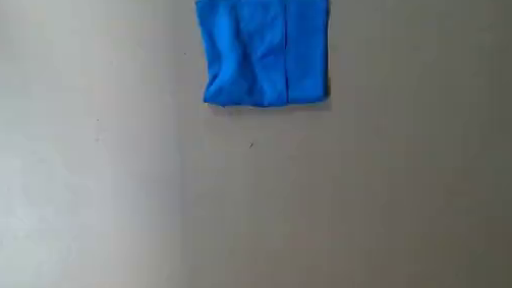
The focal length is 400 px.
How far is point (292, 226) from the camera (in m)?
0.601
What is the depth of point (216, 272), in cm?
62.1
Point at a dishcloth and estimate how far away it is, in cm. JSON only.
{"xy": [264, 49], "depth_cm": 53.4}
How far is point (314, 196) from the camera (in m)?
0.590
